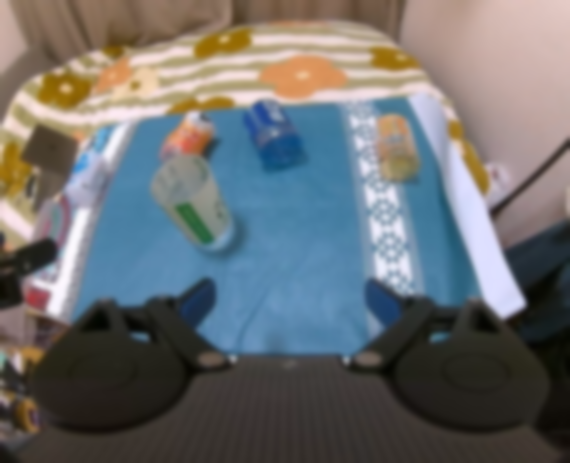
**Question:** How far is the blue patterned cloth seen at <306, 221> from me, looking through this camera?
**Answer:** 32.6 centimetres

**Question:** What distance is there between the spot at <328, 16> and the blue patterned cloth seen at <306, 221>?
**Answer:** 136.5 centimetres

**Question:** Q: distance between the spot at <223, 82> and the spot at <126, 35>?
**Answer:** 103.6 centimetres

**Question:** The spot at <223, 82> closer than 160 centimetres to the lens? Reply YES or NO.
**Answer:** YES

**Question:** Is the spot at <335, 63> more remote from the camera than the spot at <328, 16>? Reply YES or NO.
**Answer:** NO

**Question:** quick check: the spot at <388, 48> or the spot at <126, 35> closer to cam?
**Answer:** The spot at <388, 48>

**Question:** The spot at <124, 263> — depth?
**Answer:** 30.7 centimetres

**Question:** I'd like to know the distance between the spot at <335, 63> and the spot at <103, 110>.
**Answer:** 89.9 centimetres

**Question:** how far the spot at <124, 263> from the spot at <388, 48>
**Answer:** 116.1 centimetres

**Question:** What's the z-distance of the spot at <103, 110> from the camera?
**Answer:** 78.5 centimetres

